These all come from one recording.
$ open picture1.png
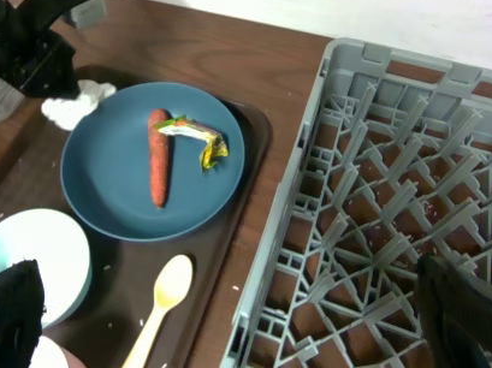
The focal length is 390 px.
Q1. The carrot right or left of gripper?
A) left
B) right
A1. A

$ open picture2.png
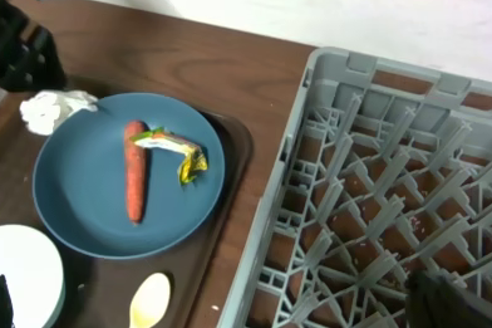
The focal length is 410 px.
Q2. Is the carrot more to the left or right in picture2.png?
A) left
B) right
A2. A

